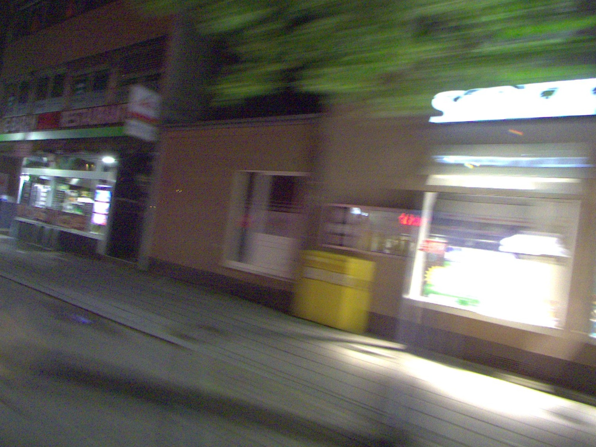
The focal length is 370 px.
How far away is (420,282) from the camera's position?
2.68 metres

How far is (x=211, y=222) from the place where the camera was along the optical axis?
8.79 m

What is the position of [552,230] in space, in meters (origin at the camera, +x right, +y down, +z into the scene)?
(5.85, 0.15, 8.80)

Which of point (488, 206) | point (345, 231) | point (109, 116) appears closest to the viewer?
point (345, 231)

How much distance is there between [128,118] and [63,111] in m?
5.69

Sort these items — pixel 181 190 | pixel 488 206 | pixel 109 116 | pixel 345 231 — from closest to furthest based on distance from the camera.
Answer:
pixel 345 231
pixel 181 190
pixel 488 206
pixel 109 116

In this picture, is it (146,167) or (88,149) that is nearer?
(146,167)

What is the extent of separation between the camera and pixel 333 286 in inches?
254

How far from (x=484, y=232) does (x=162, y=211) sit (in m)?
8.63

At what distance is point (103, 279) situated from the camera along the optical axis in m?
7.61

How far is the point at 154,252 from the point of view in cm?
974

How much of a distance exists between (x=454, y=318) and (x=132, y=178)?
9896 mm

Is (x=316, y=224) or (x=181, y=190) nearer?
(x=316, y=224)

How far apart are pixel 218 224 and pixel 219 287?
1423 mm

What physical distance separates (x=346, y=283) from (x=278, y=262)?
1.97m

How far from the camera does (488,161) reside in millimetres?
5667

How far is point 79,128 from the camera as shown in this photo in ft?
39.7

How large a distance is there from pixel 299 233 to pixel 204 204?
2814mm

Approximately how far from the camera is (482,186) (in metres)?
5.66

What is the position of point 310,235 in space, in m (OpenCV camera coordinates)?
(0.24, 0.24, 7.31)

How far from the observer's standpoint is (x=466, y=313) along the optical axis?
5.44m

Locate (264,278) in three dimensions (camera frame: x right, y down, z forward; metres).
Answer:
(-0.72, 1.13, 7.81)

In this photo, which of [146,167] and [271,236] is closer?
[271,236]
